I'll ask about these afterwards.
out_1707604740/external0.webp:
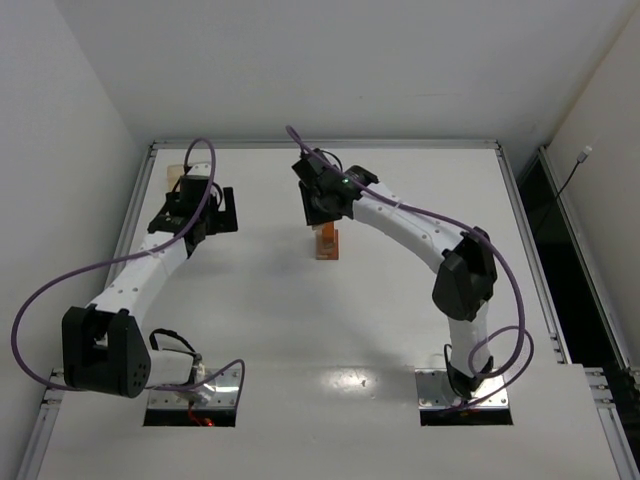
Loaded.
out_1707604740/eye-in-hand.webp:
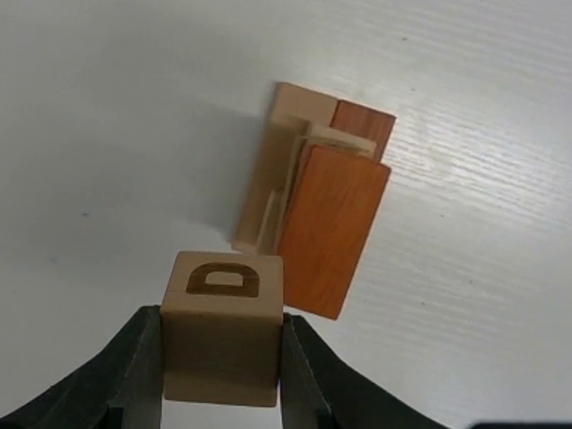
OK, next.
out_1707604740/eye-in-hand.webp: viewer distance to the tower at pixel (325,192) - 20.7 cm.
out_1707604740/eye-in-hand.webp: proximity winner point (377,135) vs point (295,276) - Point (295,276).
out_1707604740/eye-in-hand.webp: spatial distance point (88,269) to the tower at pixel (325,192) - 16.8 cm.
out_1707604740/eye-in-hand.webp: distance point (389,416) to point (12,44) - 28.8 cm.
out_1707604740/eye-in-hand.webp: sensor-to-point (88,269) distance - 31.2 cm.
